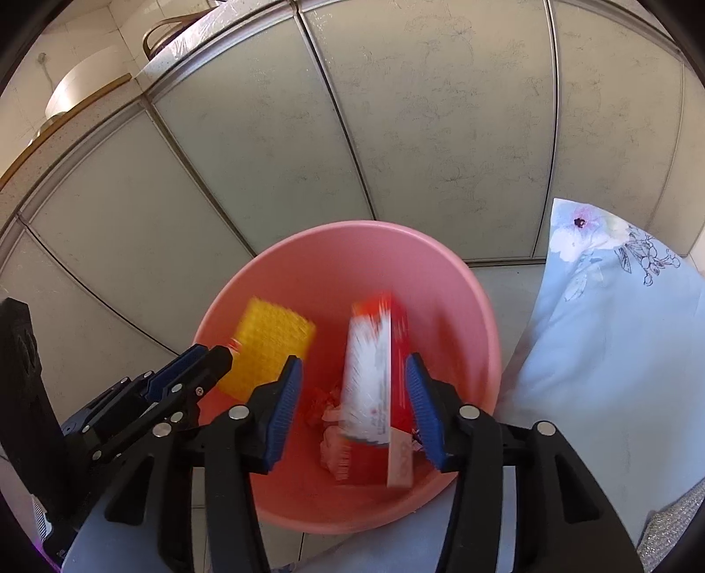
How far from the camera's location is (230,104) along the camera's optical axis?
38.7cm

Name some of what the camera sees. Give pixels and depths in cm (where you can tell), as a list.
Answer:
- floral pale-blue cloth (617, 335)
- basin (335, 256): 24.2 cm

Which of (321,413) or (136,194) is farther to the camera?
(136,194)

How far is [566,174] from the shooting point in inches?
15.34

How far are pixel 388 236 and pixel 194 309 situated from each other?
536mm

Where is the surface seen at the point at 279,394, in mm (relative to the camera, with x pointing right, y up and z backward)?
(-26, -37, -89)

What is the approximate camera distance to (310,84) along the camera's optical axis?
356 millimetres

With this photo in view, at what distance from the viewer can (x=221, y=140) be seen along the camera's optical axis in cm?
45.6

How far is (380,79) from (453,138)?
0.546 feet

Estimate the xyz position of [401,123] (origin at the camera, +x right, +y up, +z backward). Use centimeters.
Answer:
(8.3, 29.2, -40.2)

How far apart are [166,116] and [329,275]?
546mm

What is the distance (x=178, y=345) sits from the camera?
19.61 inches

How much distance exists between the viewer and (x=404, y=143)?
17.11 inches

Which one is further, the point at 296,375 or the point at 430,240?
the point at 430,240

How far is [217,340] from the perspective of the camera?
21.1 cm

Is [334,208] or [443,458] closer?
[443,458]

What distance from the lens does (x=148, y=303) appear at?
429 millimetres

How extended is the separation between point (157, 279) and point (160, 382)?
0.439m
